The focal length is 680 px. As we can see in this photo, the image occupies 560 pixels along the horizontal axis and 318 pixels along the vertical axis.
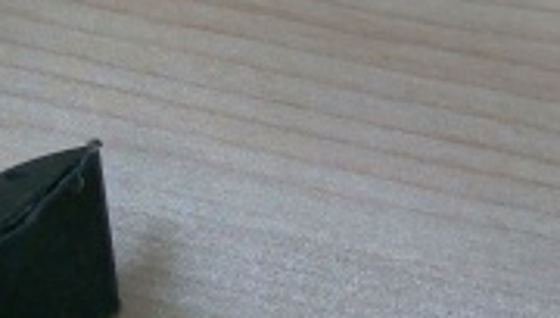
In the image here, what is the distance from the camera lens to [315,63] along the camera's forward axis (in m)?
0.114

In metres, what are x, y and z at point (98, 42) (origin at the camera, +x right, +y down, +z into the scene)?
(-0.031, -0.020, 0.122)

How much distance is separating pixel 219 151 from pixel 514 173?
0.153ft

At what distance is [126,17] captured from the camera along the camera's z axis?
12.3 centimetres

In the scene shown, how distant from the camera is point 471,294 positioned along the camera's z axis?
0.314 feet

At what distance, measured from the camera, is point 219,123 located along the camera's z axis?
112mm

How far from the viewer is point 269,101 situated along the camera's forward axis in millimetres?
113

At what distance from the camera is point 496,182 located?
102 millimetres

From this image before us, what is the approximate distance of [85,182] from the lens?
0.081 m

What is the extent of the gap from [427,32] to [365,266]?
4.2 cm

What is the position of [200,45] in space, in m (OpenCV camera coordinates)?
(-0.013, -0.020, 0.119)

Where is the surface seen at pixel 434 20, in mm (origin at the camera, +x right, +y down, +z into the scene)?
(27, -24, 114)

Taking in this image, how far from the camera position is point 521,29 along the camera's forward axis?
0.366 feet

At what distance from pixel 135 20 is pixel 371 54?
42 millimetres

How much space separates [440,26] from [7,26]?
76mm

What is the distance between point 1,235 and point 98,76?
2.18 inches

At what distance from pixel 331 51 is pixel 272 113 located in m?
0.015

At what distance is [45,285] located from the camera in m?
0.074
